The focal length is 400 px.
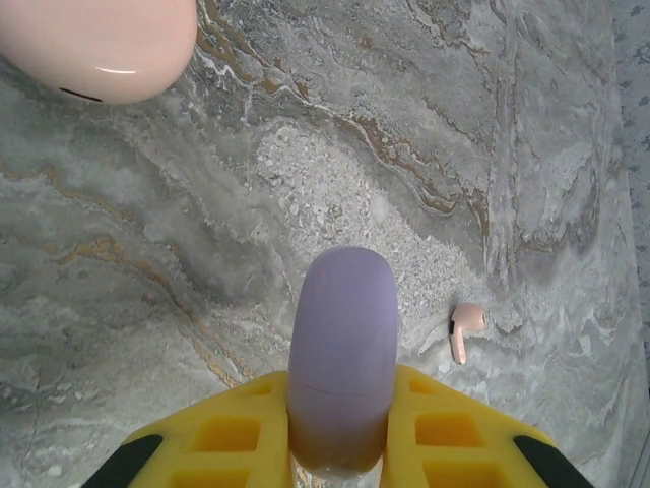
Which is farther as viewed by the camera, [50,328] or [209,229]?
[209,229]

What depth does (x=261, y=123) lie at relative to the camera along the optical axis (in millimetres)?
140

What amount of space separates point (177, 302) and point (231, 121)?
6.1cm

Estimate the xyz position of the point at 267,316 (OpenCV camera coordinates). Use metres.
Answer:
(-0.022, 0.025, 0.138)

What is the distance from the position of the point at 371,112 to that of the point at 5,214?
0.138 metres

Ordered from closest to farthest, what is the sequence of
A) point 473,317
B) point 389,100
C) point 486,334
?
point 389,100 → point 473,317 → point 486,334

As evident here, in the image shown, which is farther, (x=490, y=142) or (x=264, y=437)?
(x=490, y=142)

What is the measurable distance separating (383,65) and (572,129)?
26.7cm

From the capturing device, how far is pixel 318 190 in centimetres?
15.6

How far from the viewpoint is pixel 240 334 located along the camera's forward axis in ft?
0.430

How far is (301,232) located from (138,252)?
0.058 metres

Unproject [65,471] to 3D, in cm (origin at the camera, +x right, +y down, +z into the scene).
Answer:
(-6.6, 5.6, 9.8)

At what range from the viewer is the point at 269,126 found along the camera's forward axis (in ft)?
0.465

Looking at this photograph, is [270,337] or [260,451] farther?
[270,337]

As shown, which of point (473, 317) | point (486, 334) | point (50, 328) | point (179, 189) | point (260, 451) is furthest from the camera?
point (486, 334)

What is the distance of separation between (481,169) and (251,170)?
0.163 m

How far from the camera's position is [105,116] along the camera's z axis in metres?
0.107

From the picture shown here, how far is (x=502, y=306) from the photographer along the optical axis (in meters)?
0.257

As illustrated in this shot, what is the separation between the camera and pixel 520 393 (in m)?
0.271

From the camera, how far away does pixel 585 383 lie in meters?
0.362

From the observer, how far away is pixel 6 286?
0.300 feet

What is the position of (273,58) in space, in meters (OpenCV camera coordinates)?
(-0.020, -0.067, 0.144)

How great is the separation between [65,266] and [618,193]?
0.550 m
